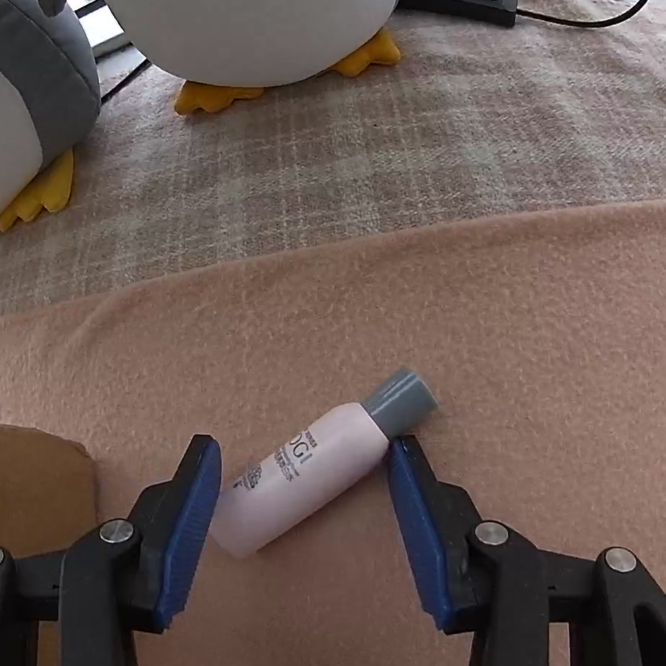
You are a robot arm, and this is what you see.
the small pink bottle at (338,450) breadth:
0.02 metres
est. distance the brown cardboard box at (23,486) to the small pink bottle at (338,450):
0.09 metres
